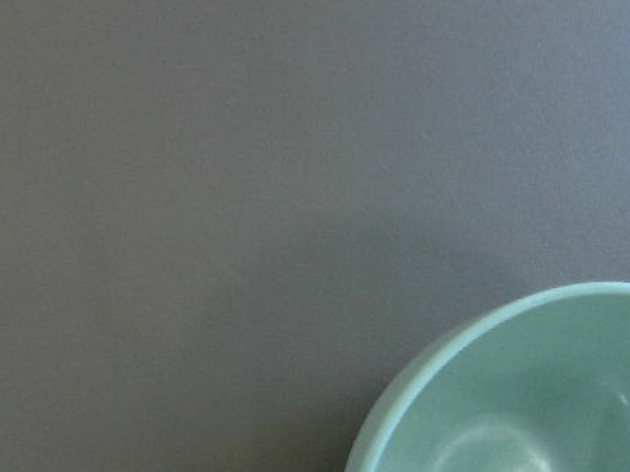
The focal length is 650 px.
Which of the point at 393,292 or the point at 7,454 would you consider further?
the point at 393,292

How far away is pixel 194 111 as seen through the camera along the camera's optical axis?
8.10 inches

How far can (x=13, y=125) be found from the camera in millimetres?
194

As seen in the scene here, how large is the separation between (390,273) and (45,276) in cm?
10.8

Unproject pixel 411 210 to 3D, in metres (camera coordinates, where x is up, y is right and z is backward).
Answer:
(0.008, 0.031, -0.218)

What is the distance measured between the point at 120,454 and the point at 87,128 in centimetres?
10.0

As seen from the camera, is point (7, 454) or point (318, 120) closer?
point (7, 454)

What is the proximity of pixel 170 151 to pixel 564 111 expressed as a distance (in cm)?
13.5

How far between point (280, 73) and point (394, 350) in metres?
0.096

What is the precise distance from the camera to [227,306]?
202 mm

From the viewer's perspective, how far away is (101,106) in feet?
0.655

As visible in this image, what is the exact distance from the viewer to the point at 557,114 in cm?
23.3

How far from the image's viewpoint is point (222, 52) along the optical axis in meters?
0.210

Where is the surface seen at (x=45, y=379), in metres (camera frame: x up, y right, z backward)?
(-0.043, -0.080, -0.188)

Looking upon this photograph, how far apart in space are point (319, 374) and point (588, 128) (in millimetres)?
126

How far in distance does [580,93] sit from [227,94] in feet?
0.401

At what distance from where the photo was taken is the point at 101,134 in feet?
0.652

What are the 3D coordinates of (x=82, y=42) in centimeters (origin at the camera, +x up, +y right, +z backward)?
(6.0, -7.2, -20.0)

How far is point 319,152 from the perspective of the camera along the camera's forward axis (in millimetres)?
213

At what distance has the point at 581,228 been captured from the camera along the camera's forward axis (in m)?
0.231
